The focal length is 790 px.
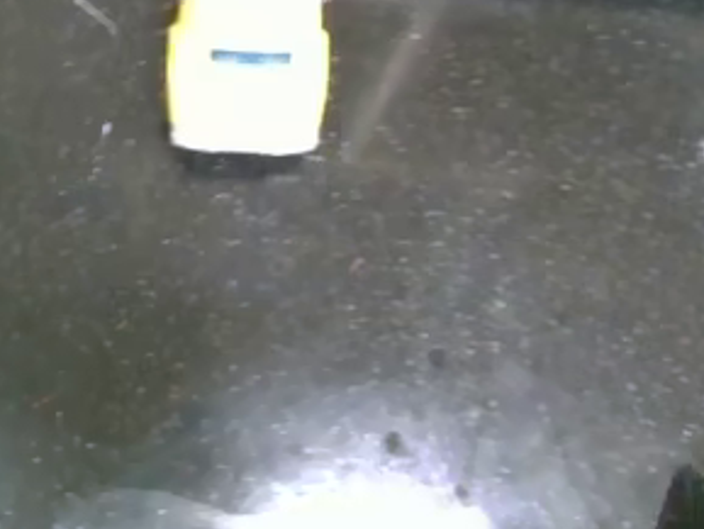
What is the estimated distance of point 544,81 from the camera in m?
0.360

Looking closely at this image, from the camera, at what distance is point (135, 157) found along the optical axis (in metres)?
0.311

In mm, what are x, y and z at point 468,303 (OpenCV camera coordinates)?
(46, 15, 328)

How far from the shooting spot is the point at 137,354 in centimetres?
29.4

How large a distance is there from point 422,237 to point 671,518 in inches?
9.07

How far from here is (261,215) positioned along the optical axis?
31.8 cm

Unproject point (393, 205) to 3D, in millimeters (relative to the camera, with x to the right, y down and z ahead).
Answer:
(16, -24, 331)

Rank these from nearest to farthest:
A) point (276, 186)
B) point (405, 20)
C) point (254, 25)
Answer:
point (254, 25), point (276, 186), point (405, 20)

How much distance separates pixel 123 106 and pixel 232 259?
0.079m

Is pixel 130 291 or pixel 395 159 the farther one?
pixel 395 159

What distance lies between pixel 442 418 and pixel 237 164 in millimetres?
129

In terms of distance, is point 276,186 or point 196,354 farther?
point 276,186

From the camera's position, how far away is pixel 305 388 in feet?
1.001

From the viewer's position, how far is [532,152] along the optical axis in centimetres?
35.0

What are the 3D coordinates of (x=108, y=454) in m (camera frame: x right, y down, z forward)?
(-0.090, 0.070, 0.283)

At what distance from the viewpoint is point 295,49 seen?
0.267 m

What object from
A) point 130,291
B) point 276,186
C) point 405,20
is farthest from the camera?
point 405,20

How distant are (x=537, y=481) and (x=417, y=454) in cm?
4.8

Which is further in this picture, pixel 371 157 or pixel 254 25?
pixel 371 157

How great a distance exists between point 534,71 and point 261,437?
19.8cm

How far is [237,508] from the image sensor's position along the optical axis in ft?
0.949

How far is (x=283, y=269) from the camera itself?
0.315 metres

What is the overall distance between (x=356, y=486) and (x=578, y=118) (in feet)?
0.608
